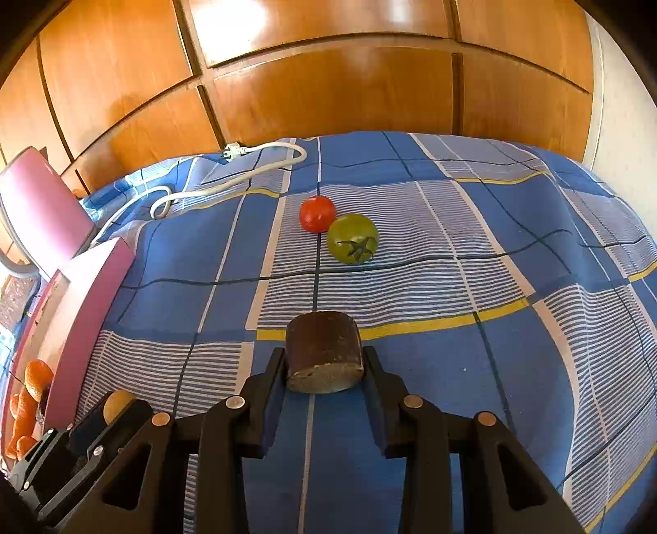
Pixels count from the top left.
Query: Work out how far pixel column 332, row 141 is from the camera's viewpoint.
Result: Approximately 30.3cm.
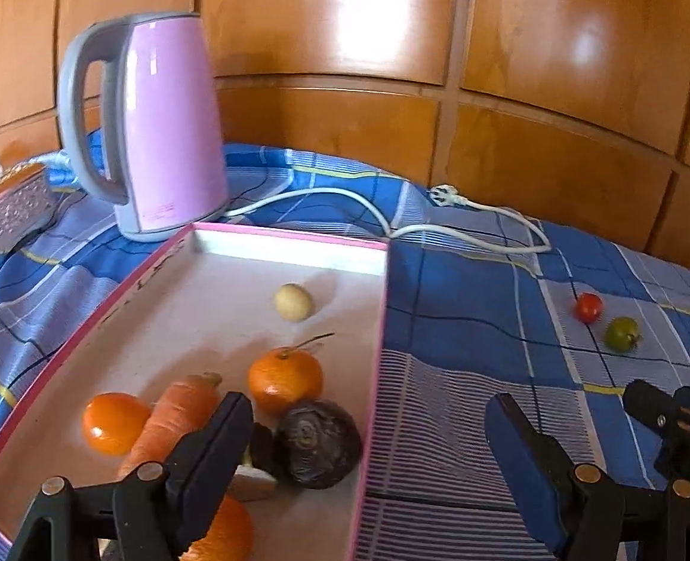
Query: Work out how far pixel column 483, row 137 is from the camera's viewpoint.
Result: Approximately 45.2cm.
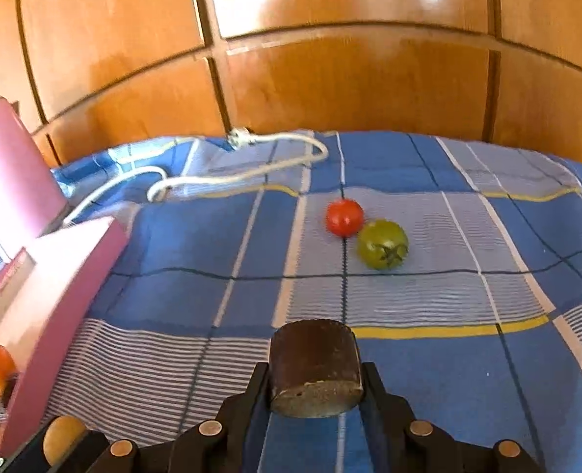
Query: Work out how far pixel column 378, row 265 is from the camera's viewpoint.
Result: Approximately 18.3cm.
